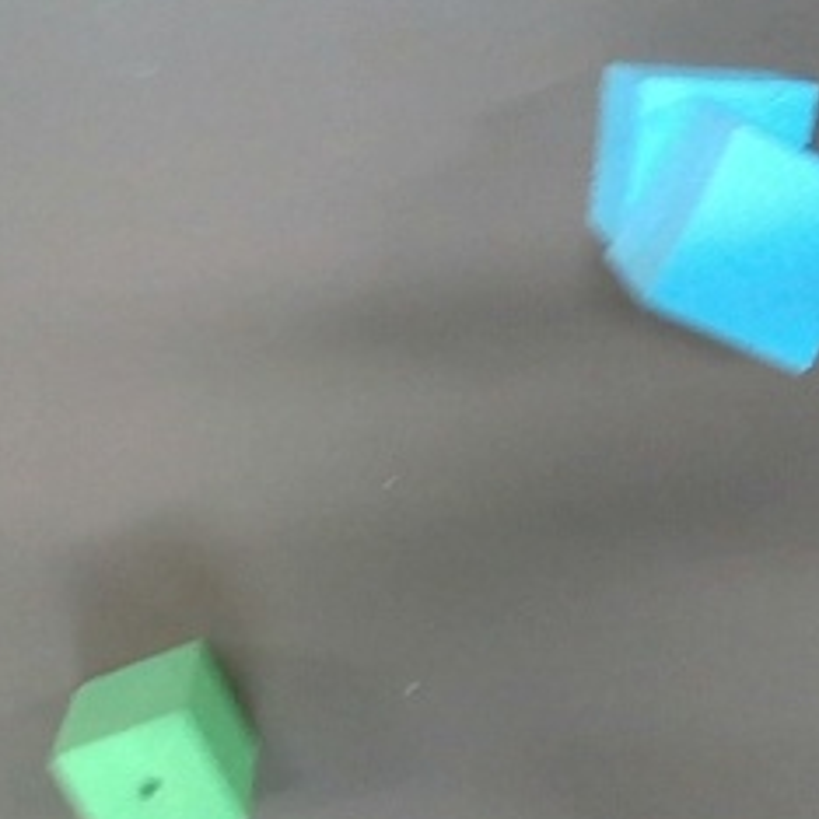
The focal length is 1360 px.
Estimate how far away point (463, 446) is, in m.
0.561
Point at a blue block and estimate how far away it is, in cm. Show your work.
Location: (754, 236)
Edges: (706, 330), (797, 149)
Size in the image = √((797 - 706)² + (330 - 149)²) = 203 px
Physical size ≈ 5.9 cm
Distance = focal length · physical size / size in the image = 1360 · 5.9 / 203 = 39.5 cm
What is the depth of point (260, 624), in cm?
59.3
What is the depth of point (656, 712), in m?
0.611
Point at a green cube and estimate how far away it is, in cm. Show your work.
Location: (155, 750)
Edges: (64, 792), (247, 723)
Size in the image = √((247 - 64)² + (792 - 723)²) = 196 px
Physical size ≈ 8.4 cm
Distance = focal length · physical size / size in the image = 1360 · 8.4 / 196 = 58.3 cm
